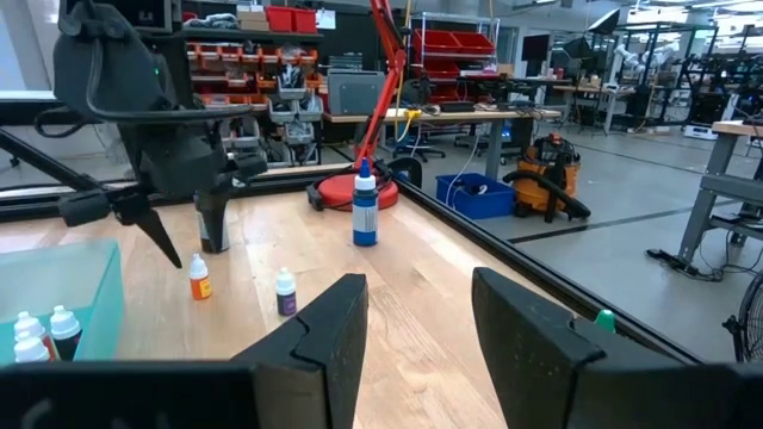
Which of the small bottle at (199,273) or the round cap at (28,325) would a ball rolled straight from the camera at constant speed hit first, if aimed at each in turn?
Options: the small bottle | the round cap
the round cap
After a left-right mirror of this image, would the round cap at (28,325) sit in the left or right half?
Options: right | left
right
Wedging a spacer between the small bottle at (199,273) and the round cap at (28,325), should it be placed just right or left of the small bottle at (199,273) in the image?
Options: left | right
left
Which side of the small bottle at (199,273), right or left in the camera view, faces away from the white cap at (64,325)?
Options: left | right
right
